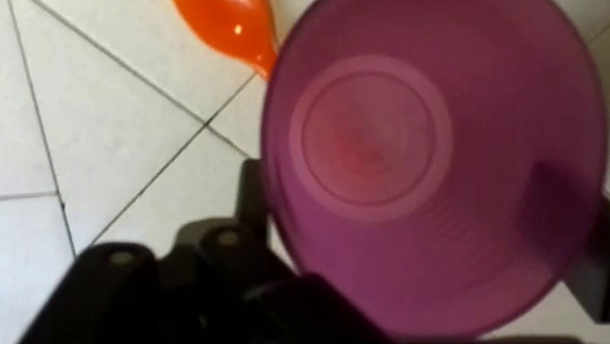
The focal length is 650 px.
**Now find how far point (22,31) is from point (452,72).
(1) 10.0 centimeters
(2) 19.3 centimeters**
2

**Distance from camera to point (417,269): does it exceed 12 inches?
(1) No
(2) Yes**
1

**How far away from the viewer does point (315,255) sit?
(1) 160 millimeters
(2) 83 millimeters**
1

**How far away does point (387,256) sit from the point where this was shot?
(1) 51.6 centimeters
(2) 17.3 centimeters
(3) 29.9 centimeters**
2

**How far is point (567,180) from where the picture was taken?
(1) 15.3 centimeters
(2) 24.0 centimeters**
1

